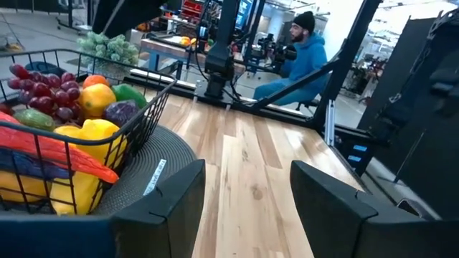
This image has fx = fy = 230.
[request] To point the jaws dead-on at the basket at pixel (x=32, y=187), how much should they move horizontally and vertically in the gripper frame?
[reply] Left by 21 cm, down by 8 cm
[request] What's the lateral misalignment of the eggplant at pixel (x=16, y=161) relative to the jaws?
[reply] Left by 21 cm
